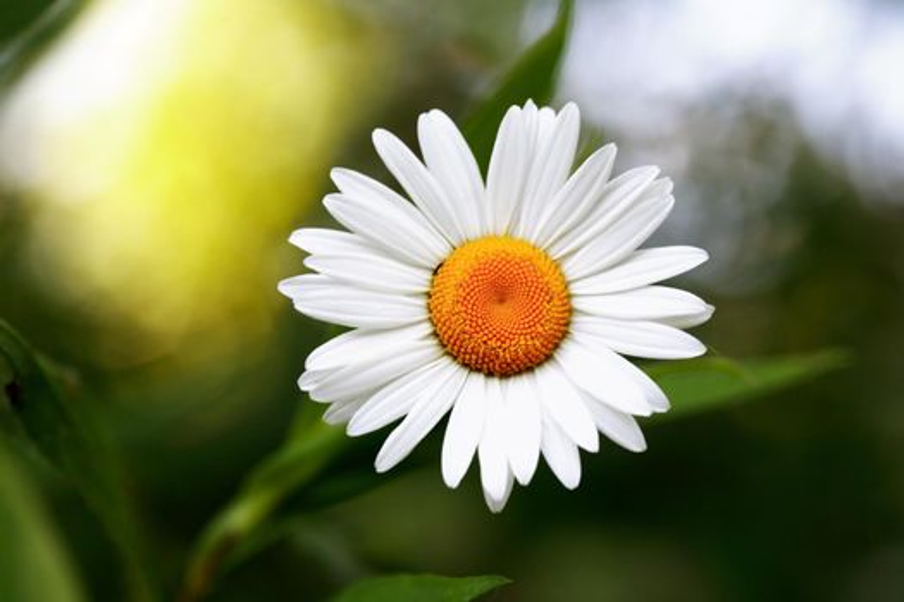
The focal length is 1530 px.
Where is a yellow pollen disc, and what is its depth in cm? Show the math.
Position in the image: (500, 305)
Edges: (438, 269), (560, 341)
Size in pixels = √((560 - 438)² + (341 - 269)²) = 142 px
Actual size ≈ 1.6 cm
Distance = focal length × actual size / size in pixels = 1530 × 1.6 / 142 = 17.2 cm
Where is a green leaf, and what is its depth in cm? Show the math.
Position in the image: (736, 379)
Edges: (663, 389), (848, 362)
Size in pixels = √((848 - 663)² + (389 - 362)²) = 187 px
Actual size ≈ 2.8 cm
Distance = focal length × actual size / size in pixels = 1530 × 2.8 / 187 = 22.9 cm
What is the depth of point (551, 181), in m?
0.177
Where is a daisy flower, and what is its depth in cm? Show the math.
Position in the image: (496, 298)
Edges: (297, 308), (703, 301)
Size in pixels = √((703 - 297)² + (308 - 301)²) = 406 px
Actual size ≈ 4.6 cm
Distance = focal length × actual size / size in pixels = 1530 × 4.6 / 406 = 17.3 cm
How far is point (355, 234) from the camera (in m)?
0.175
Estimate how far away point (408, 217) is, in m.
0.176
